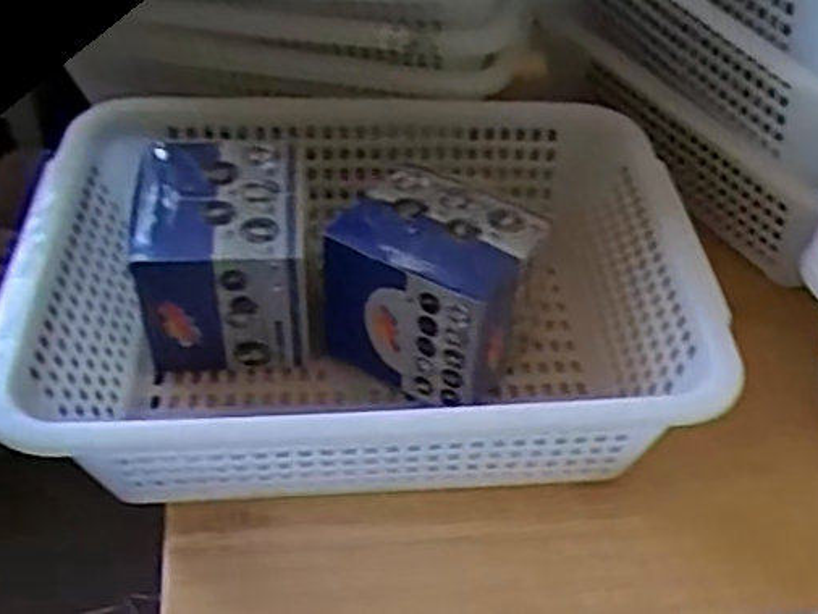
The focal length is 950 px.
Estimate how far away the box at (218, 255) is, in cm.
56.3
